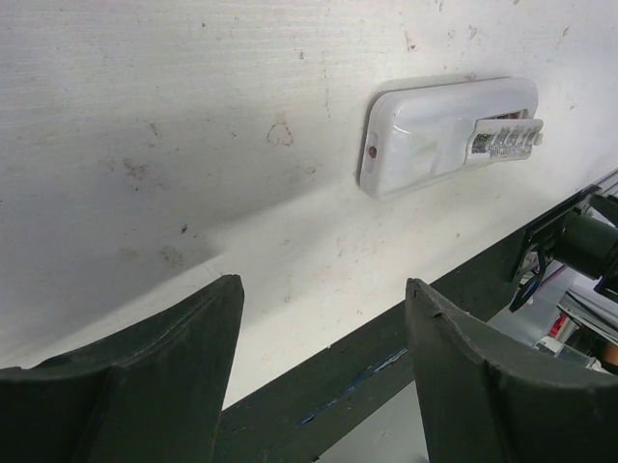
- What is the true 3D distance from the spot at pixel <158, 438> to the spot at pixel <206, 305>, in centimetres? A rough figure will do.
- It's about 4 centimetres.
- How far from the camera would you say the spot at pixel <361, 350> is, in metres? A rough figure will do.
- Roughly 0.30 metres from the viewpoint.
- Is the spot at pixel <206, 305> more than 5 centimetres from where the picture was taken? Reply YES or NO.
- YES
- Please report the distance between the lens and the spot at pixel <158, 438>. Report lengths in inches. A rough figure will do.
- Somewhere near 3 inches.
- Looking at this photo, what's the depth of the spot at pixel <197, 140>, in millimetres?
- I'd say 137 millimetres.
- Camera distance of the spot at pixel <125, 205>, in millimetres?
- Looks like 133 millimetres.
